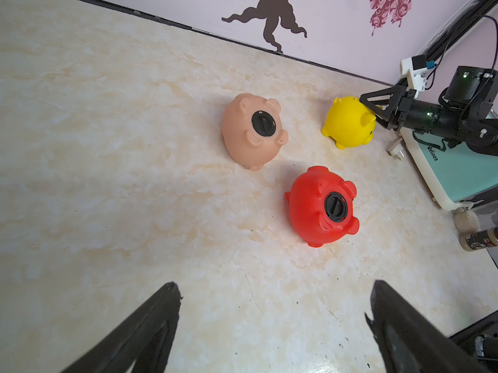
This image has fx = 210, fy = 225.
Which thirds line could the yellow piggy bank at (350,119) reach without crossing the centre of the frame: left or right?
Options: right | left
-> right
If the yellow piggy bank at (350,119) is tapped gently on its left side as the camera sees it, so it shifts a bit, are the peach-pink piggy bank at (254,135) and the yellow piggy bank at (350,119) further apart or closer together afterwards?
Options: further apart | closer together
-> further apart
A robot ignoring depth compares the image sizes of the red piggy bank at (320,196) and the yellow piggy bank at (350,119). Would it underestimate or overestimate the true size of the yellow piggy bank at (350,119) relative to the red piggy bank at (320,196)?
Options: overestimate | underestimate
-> underestimate
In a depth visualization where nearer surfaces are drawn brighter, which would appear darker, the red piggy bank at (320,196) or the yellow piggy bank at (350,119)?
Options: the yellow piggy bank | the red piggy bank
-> the yellow piggy bank
